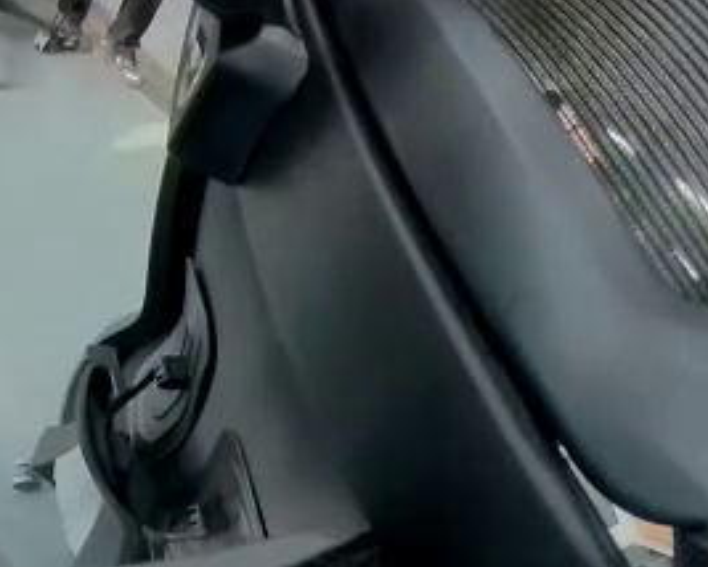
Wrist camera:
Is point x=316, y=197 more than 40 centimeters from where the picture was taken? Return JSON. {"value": false}
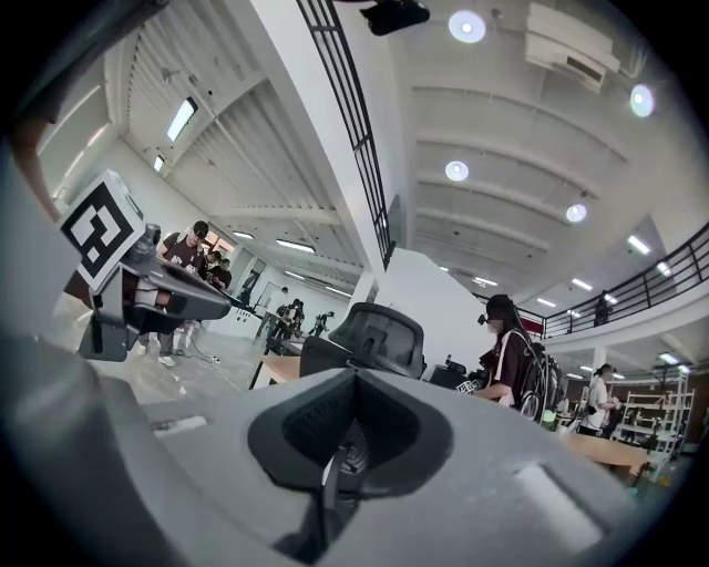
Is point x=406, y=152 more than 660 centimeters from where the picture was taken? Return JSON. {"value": false}
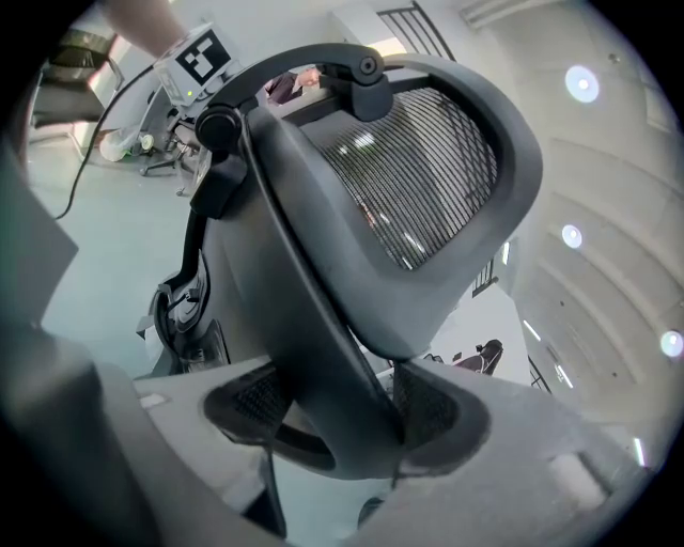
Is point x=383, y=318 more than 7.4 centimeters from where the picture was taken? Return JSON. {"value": true}
